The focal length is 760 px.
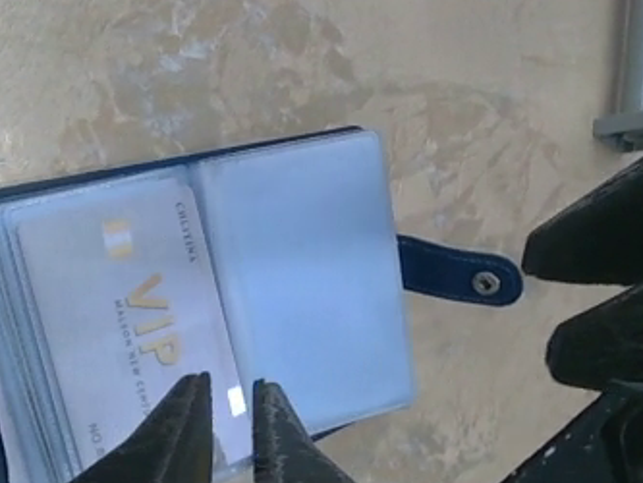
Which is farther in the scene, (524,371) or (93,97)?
(524,371)

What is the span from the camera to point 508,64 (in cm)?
35.5

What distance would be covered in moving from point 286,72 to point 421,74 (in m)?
0.072

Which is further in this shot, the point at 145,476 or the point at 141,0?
the point at 141,0

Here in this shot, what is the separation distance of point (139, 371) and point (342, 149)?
0.312ft

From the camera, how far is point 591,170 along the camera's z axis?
1.313 ft

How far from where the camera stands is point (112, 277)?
0.672ft

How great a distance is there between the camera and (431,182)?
316 mm

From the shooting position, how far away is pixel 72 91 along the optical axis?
0.214 m

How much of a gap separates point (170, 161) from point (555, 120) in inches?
8.69

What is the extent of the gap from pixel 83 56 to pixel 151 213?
0.050 m

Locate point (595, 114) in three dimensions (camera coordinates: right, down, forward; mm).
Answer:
(143, -66, 405)

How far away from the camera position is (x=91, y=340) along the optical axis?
20.1cm

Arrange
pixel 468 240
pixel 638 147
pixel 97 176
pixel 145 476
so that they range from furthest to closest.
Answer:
1. pixel 638 147
2. pixel 468 240
3. pixel 97 176
4. pixel 145 476

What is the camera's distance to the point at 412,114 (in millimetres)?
310

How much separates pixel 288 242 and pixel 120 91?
0.069 metres

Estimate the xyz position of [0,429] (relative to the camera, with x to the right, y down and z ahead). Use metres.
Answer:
(-0.083, 0.049, 0.187)

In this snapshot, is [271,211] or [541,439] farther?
[541,439]

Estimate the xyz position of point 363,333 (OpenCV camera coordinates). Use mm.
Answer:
(14, 31, 253)

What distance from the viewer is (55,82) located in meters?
0.210

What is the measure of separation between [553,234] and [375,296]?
7.6 cm

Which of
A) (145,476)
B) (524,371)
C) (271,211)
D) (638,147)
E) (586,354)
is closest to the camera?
(145,476)

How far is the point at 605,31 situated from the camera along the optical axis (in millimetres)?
414
